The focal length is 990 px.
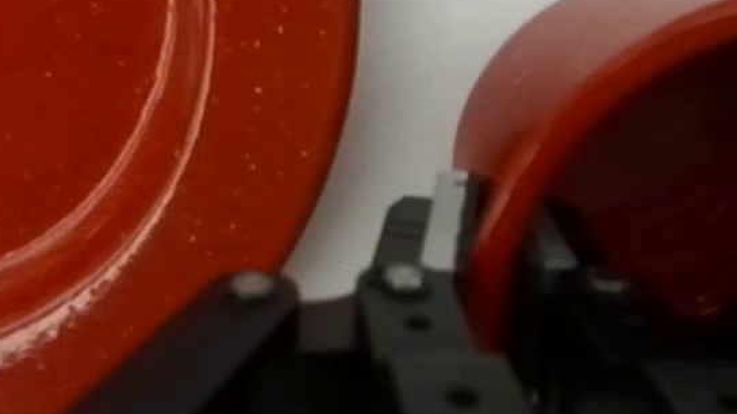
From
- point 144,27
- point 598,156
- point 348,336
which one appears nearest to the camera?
point 348,336

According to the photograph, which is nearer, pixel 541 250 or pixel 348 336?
pixel 348 336

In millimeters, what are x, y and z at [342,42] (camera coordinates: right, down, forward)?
(-6, -38, 225)

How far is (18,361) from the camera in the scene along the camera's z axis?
257mm

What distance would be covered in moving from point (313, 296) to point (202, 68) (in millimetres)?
78

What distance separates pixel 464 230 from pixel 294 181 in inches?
3.71

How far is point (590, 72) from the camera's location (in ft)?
0.451

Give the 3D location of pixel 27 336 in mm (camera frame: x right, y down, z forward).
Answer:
(-89, 34, 256)

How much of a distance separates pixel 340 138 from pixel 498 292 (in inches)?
4.38

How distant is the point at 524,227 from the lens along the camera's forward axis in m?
0.145

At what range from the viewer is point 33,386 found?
0.257 metres

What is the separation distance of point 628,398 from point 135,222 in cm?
16.2

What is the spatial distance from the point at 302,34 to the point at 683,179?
88 mm

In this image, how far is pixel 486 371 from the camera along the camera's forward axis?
105 millimetres

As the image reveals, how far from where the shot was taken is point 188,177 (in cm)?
23.8

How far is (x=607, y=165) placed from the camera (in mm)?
210

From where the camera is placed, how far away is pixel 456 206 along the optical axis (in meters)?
0.154

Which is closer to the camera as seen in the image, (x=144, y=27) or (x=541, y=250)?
(x=541, y=250)

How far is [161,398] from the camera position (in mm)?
104

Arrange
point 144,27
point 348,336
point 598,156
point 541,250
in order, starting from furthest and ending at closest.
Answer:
point 144,27, point 598,156, point 541,250, point 348,336

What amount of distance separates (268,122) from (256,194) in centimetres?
1.8

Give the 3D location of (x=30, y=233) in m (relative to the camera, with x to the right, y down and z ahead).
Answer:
(-0.091, 0.007, 0.261)

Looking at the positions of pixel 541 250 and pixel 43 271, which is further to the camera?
pixel 43 271
